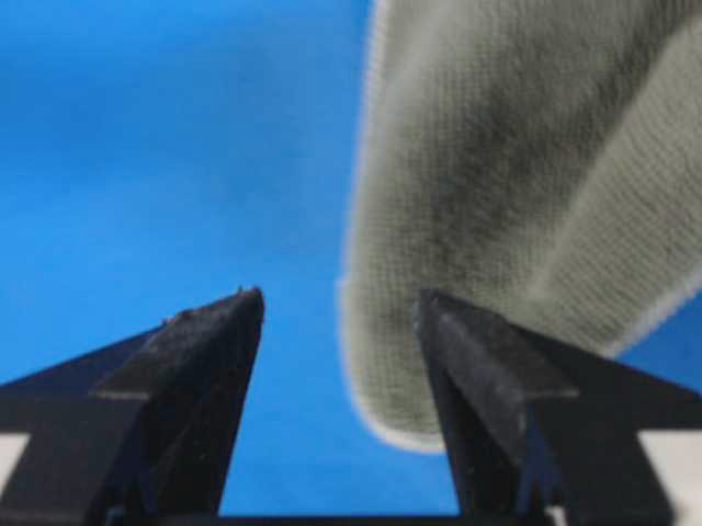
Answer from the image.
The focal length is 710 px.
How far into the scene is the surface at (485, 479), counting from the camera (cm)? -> 11.7 centimetres
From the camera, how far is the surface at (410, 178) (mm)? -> 196 millimetres
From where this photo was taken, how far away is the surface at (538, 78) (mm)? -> 185 millimetres
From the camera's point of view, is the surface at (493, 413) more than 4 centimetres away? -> yes
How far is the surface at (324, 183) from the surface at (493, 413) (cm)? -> 12.3 centimetres
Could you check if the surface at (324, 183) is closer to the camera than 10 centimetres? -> no
